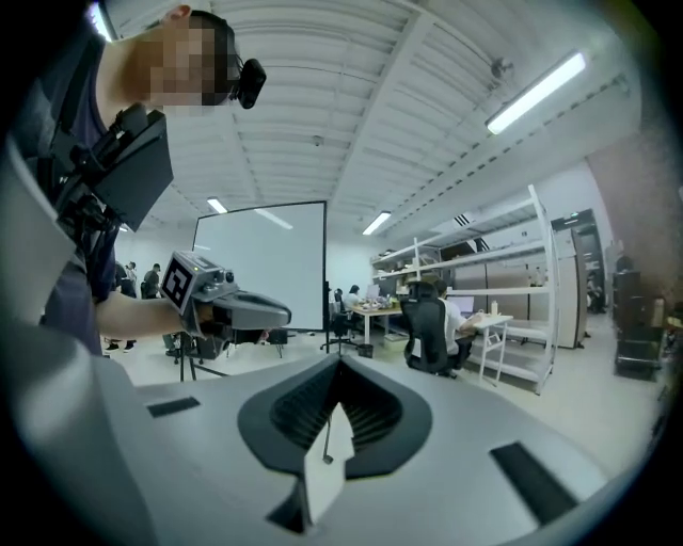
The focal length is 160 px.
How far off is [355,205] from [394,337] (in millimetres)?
2758

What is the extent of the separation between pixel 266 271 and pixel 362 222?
3.52m

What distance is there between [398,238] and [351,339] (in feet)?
9.47

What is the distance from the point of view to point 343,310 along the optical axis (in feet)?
10.70

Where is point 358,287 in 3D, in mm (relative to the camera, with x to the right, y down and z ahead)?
(432, 410, 3765)

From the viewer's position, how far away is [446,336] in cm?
123.1

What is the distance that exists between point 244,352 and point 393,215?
13.661 ft

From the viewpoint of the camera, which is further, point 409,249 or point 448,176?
point 409,249

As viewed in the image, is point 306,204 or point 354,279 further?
point 354,279

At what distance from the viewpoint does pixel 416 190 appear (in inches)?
106.08

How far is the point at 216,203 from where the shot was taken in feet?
7.18

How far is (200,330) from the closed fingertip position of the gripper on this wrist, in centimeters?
20.8

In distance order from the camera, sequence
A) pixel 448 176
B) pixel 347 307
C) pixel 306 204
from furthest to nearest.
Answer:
pixel 347 307, pixel 448 176, pixel 306 204

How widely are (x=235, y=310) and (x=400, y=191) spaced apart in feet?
10.78

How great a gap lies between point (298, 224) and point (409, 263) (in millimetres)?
2858

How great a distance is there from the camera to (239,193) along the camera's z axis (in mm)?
2657

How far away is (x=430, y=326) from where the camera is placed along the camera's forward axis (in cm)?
116.2

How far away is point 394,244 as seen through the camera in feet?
14.50

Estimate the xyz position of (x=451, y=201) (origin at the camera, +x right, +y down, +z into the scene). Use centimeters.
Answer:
(208.9, -128.8, 250.8)

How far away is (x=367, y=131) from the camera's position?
138.0 centimetres

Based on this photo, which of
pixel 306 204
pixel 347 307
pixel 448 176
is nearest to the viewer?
pixel 306 204

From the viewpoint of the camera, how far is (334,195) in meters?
2.69

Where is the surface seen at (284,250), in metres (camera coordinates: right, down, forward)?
(-0.376, -0.136, 1.056)

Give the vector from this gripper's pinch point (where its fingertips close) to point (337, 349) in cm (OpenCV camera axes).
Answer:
(-2.8, 134.6, 256.3)

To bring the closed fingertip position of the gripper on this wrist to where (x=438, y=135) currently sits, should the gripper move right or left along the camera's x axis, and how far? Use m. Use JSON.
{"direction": "right", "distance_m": 1.219}

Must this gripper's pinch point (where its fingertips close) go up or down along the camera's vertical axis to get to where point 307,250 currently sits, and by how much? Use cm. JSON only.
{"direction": "up", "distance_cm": 18.6}

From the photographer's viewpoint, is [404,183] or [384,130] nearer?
[384,130]
